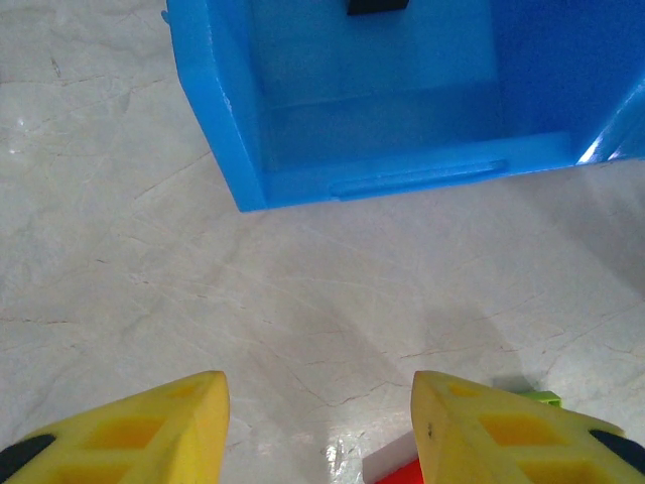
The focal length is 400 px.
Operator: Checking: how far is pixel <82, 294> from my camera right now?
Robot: approximately 8.7 inches
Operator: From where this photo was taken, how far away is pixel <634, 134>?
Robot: approximately 5.9 inches
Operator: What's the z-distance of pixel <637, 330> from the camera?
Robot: approximately 8.8 inches
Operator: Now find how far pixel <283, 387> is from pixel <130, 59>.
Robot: approximately 7.9 inches
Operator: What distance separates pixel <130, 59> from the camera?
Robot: approximately 8.4 inches
